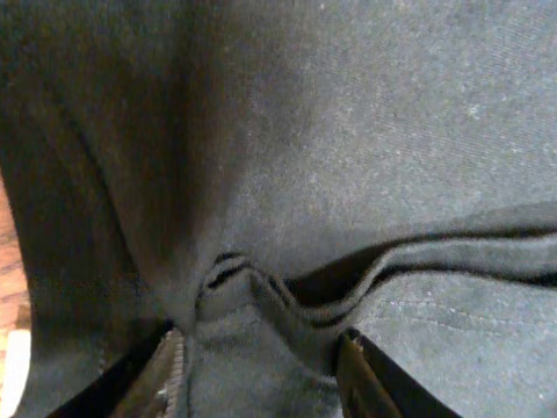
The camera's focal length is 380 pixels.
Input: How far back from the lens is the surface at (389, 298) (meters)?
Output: Somewhere near 0.104 m.
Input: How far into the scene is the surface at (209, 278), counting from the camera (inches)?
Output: 3.7 in from the camera.
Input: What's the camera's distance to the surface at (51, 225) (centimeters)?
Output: The camera is 8.6 cm from the surface at (51, 225).
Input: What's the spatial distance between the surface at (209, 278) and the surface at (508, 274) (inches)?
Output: It comes to 3.3 in.
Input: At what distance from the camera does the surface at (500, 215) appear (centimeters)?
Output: I'd estimate 10.6 cm.
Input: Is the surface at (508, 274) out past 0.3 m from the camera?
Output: No
